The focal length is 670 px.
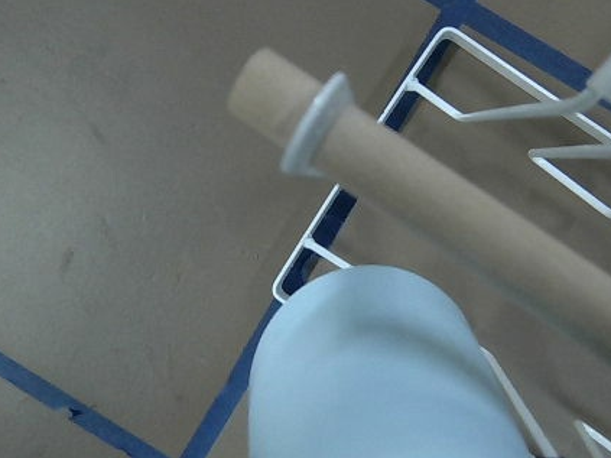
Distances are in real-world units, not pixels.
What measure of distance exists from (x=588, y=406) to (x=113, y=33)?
10.23 inches

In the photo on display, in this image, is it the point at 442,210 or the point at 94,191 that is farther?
the point at 94,191

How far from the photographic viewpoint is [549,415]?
0.280m

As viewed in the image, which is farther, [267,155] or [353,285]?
[267,155]

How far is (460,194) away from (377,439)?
0.048 meters

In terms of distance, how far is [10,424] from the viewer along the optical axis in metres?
0.313

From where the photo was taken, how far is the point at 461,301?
0.931ft

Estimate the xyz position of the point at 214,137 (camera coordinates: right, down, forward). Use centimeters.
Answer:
(-3.9, -3.9, 29.5)

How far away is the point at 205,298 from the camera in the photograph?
29.8 centimetres

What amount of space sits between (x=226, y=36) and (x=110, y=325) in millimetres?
137

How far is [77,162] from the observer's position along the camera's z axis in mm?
304

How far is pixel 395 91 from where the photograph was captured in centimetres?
28.4

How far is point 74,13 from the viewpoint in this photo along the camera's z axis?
0.987ft

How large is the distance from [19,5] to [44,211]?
91mm

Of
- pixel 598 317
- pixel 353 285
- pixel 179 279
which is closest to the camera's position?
pixel 598 317

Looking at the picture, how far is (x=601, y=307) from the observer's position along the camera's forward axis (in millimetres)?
110

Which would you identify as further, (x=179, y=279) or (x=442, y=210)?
(x=179, y=279)

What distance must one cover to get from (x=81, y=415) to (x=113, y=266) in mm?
70

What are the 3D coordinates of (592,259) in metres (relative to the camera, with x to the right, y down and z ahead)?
(0.121, 0.013, 0.276)

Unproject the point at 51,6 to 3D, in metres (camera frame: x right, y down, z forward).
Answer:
(-0.110, -0.097, 0.302)

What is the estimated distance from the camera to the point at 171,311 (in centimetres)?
30.1

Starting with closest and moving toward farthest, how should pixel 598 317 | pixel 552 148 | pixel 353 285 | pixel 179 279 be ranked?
pixel 598 317 → pixel 353 285 → pixel 552 148 → pixel 179 279

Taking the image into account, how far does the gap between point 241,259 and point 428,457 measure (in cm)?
18.7
